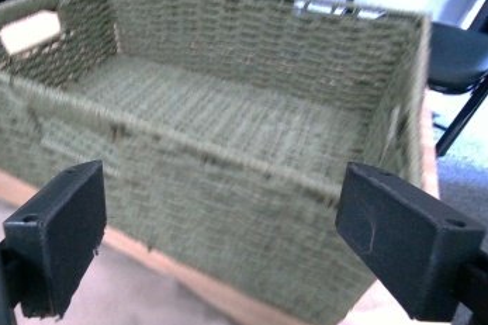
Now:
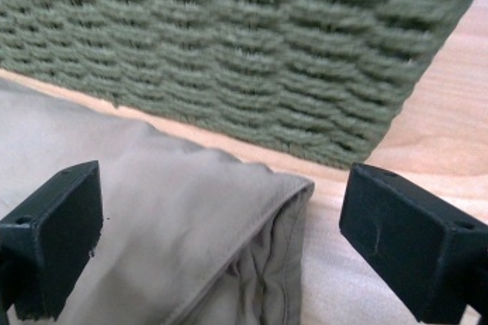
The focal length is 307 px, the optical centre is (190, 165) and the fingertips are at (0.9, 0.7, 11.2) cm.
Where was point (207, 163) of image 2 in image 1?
out of view
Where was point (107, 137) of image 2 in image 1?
[146, 289]
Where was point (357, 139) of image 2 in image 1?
[329, 312]
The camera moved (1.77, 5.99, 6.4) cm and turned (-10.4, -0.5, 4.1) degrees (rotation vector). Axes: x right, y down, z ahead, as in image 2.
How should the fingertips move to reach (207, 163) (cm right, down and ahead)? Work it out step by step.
In image 1: out of view, so can't triangulate
Depth by eye ≈ 11.8 cm
Right of the camera = (x - centre x) · depth / focal length = (207 - 190) · 11.8 / 307 = 0.7 cm
Down from the camera = (y - centre y) · depth / focal length = (163 - 165) · 11.8 / 307 = -0.1 cm
Offset = (right, down, depth) - fingertips = (0.7, -0.1, 11.8) - (0.9, 0.7, 11.2) = (-0.2, -0.8, 0.6) cm
Between the fingers? maybe
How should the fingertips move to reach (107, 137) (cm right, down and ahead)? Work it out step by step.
In image 1: (146, 289)
Lens distortion: small
With the camera's turn undone = (146, 289) rotated by (10.4, 0.5, -4.1) degrees = (158, 230)
Disparity in y = 230 - 137 = 93 px
Pixels from centre = 230 - 165 = 65 px
Depth = (focal length · move down - pixels from centre · move ahead) / disparity = (307 · 5.99 - 65 · 6.4) / 93 = (1838.93 - 416) / 93 = 1422.93 / 93 = 15.3 cm
Right of the camera = (x - centre x) · depth / focal length = (107 - 190) · 15.3 / 307 = -4.1 cm
Down from the camera = (y - centre y) · depth / focal length = (137 - 165) · 15.3 / 307 = -1.4 cm
Offset = (right, down, depth) - fingertips = (-4.1, -1.4, 15.3) - (0.9, 0.7, 11.2) = (-5.0, -2.1, 4.1) cm
Between the fingers? no
